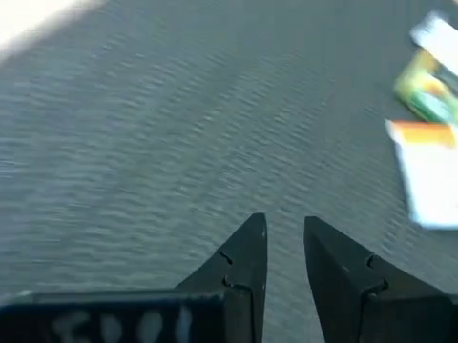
How much more must the gripper move forward for its fingers to be level with the tea packets seen at x=449, y=171?
Answer: Around 122 mm forward.
From the wrist camera, does the tea packets seen at x=449, y=171 show up left or right of the gripper?
Answer: For the tea packets seen at x=449, y=171, it's right.
